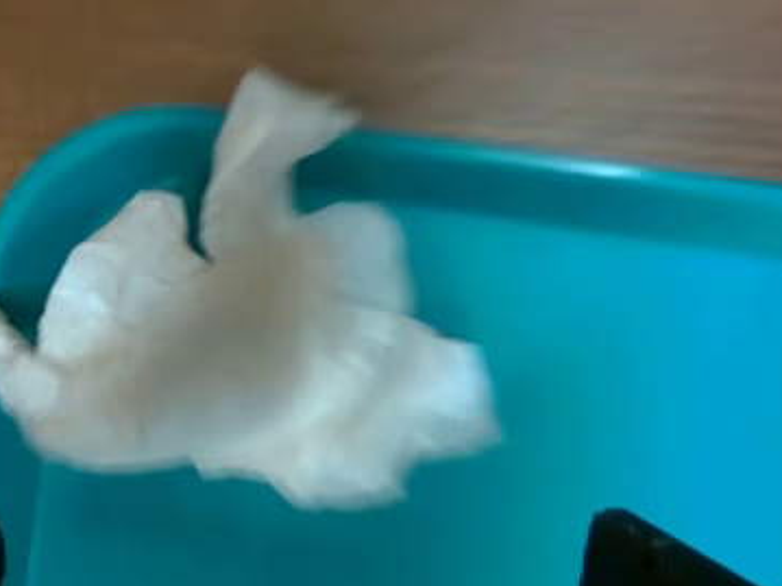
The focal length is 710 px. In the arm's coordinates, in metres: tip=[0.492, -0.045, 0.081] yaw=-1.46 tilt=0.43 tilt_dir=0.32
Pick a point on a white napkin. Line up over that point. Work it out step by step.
White napkin: pixel (240, 362)
Spot straight below the gripper: (315, 433)
Offset right in the image ≈ -0.014 m
Offset up in the image ≈ 0.017 m
Image right, in the arm's axes = (cos(yaw), sin(yaw)) = (cos(-1.46), sin(-1.46)) = (0.111, -0.994)
Image up, in the arm's axes = (-sin(yaw), cos(yaw)) = (0.994, 0.111)
Move = offset right × image right + offset up × image up = -0.014 × (0.111, -0.994) + 0.017 × (0.994, 0.111) = (0.015, 0.016) m
Goal = tip + move = (0.492, -0.045) + (0.015, 0.016) = (0.507, -0.029) m
Length of the move = √(0.015² + 0.016²) = 0.022 m
Lined up already (within 0.02 m)? 0.022 ≥ 0.02, so no
